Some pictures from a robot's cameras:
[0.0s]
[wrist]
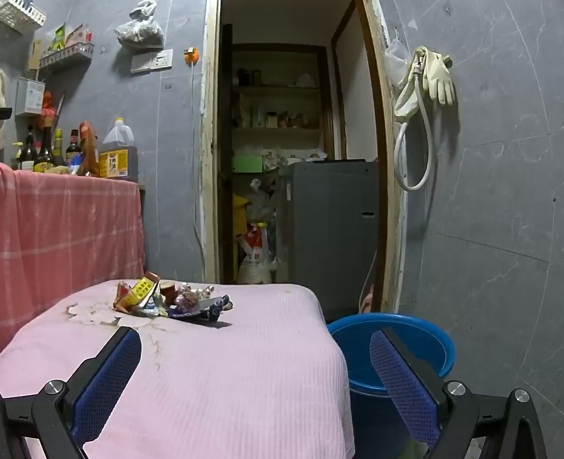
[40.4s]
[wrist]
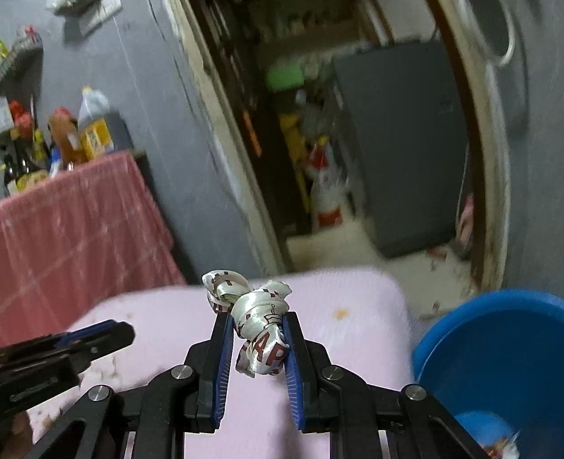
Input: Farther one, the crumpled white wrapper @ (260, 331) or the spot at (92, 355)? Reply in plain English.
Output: The spot at (92, 355), I'd say.
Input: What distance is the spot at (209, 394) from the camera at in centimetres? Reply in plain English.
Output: The camera is 6.5 centimetres from the spot at (209, 394).
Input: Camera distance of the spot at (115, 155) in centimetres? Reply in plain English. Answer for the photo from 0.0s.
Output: Maybe 78.0 centimetres.
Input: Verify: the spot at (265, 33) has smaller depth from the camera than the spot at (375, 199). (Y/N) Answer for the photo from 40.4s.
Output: N
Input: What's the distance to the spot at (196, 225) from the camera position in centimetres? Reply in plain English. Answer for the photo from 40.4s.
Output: Looks like 75.1 centimetres.
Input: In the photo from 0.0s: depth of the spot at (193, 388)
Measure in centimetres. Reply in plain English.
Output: 20.6 centimetres.
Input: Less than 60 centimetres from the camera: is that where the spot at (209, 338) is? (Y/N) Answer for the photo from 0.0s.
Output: Y
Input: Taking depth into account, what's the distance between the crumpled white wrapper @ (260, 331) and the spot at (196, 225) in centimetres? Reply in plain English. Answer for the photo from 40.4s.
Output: I'd say 68.2 centimetres.
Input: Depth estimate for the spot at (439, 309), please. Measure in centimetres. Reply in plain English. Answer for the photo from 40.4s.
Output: It's about 78.6 centimetres away.
